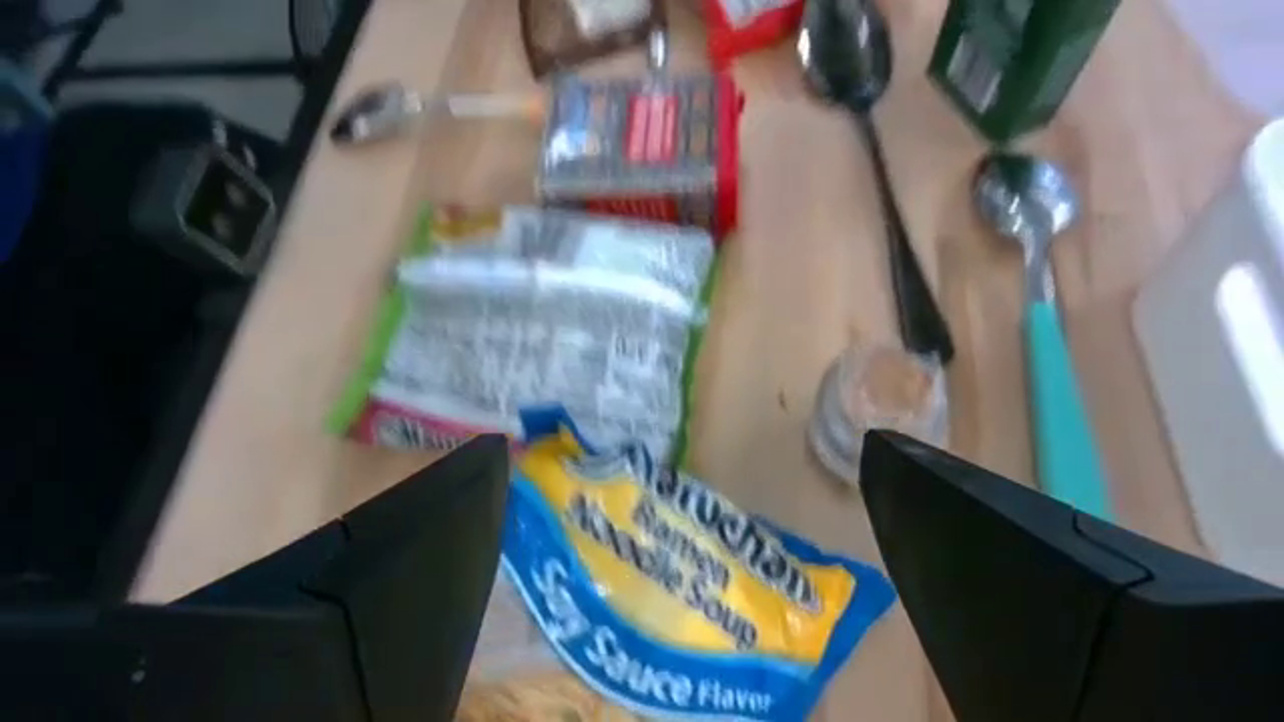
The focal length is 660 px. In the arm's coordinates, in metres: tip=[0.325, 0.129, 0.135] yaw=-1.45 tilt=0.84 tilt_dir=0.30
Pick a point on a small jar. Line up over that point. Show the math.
Small jar: pixel (879, 392)
Where the gripper would land: (741, 564)
Gap right in the image ≈ 0.046 m
Gap up in the image ≈ 0.048 m
Image right, in the arm's axes = (cos(yaw), sin(yaw)) = (cos(-1.45), sin(-1.45)) = (0.121, -0.993)
Image up, in the arm's axes = (-sin(yaw), cos(yaw)) = (0.993, 0.121)
Move = gap right × image right + gap up × image up = 0.046 × (0.121, -0.993) + 0.048 × (0.993, 0.121) = (0.053, -0.040) m
Goal = tip + move = (0.325, 0.129) + (0.053, -0.040) = (0.378, 0.089) m
Length of the move = √(0.053² + (-0.040)²) = 0.066 m
Already lined up (within 0.02 m)? 0.066 ≥ 0.02, so no
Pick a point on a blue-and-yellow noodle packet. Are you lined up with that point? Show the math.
Blue-and-yellow noodle packet: pixel (707, 618)
Where the gripper would land: (741, 564)
Gap right in the image ≈ -0.010 m
Gap up in the image ≈ -0.016 m
Image right, in the arm's axes = (cos(yaw), sin(yaw)) = (cos(-1.45), sin(-1.45)) = (0.121, -0.993)
Image up, in the arm's axes = (-sin(yaw), cos(yaw)) = (0.993, 0.121)
Move = gap right × image right + gap up × image up = -0.010 × (0.121, -0.993) + (-0.016) × (0.993, 0.121) = (-0.017, 0.008) m
Goal = tip + move = (0.325, 0.129) + (-0.017, 0.008) = (0.308, 0.137) m
Length of the move = √((-0.017)² + 0.008²) = 0.019 m
Lined up (within 0.02 m)? 0.019 < 0.02, so yes
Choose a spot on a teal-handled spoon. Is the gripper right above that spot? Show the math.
Teal-handled spoon: pixel (1024, 191)
Where the gripper would land: (741, 564)
Gap right in the image ≈ 0.127 m
Gap up in the image ≈ 0.154 m
Image right, in the arm's axes = (cos(yaw), sin(yaw)) = (cos(-1.45), sin(-1.45)) = (0.121, -0.993)
Image up, in the arm's axes = (-sin(yaw), cos(yaw)) = (0.993, 0.121)
Move = gap right × image right + gap up × image up = 0.127 × (0.121, -0.993) + 0.154 × (0.993, 0.121) = (0.168, -0.107) m
Goal = tip + move = (0.325, 0.129) + (0.168, -0.107) = (0.493, 0.022) m
Length of the move = √(0.168² + (-0.107)²) = 0.199 m
Lined up (within 0.02 m)? 0.199 ≥ 0.02, so no
